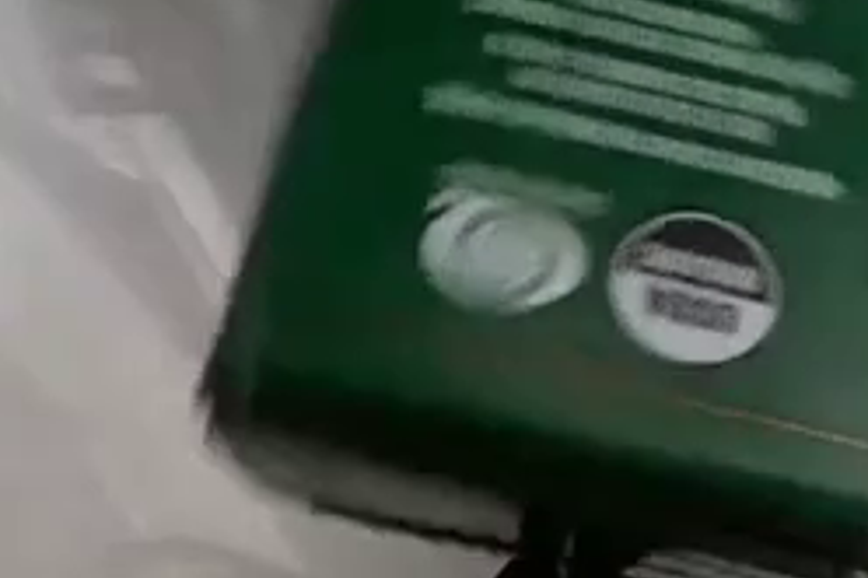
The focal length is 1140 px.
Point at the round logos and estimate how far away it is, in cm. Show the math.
Pixel: (698, 289)
Opposite edges: (610, 289), (778, 289)
Size in pixels = 778 − 610 = 168 px
True size ≈ 1.4 cm
Distance from the camera = focal length × true size ÷ size in pixels = 1140 × 1.4 ÷ 168 = 9.5 cm
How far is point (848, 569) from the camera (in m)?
0.092
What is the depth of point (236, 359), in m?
0.098
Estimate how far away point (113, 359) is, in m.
0.140
